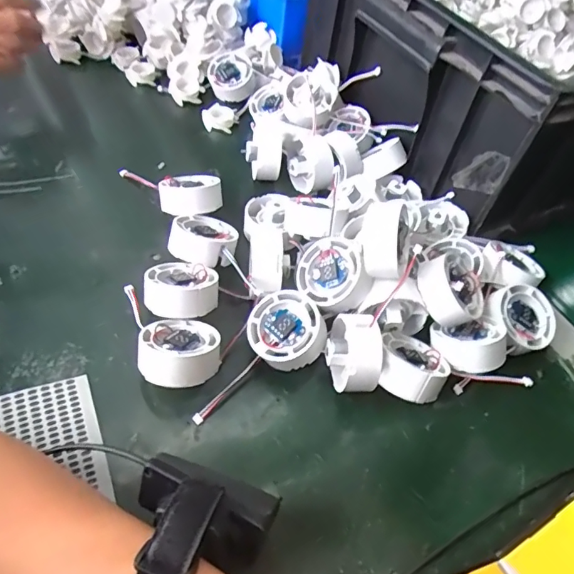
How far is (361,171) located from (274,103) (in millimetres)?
145

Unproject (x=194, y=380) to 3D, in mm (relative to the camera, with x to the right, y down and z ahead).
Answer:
(-61, 61, 317)

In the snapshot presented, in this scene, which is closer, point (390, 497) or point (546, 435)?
point (390, 497)

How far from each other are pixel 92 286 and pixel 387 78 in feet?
1.283

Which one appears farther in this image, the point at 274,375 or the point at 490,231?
the point at 490,231

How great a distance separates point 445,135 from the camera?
0.449 meters

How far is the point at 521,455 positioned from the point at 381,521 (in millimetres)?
116

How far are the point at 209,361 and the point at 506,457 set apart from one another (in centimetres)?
21.6

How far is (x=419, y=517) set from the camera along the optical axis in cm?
30.4

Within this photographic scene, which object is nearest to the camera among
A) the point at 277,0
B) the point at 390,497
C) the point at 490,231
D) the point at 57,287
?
the point at 390,497

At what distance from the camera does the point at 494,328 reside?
365mm

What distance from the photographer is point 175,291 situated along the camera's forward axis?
35.0 centimetres

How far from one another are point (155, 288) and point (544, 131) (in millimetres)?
317

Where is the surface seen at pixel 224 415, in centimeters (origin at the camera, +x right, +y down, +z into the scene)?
(-4.3, 9.0, 33.7)

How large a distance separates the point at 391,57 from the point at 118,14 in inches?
13.66

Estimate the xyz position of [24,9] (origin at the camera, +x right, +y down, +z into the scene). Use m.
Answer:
(-0.294, -0.311, 0.541)

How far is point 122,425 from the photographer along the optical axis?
1.037 ft

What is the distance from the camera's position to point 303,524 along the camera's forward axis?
0.286 m

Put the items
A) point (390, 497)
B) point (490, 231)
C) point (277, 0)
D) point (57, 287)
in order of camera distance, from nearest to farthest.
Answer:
point (390, 497) < point (57, 287) < point (490, 231) < point (277, 0)

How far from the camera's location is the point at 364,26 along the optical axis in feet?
1.639

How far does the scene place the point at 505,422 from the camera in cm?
35.3

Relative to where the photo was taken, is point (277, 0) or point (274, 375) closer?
point (274, 375)

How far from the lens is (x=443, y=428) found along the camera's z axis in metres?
0.342
